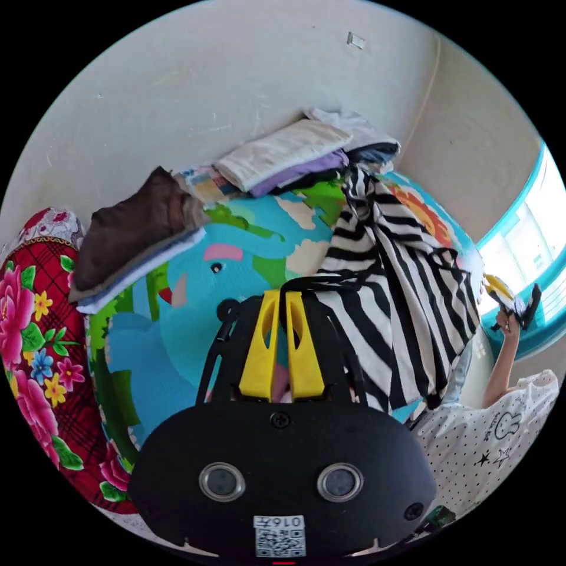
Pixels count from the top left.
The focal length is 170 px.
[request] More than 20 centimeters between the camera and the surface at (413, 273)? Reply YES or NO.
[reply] YES
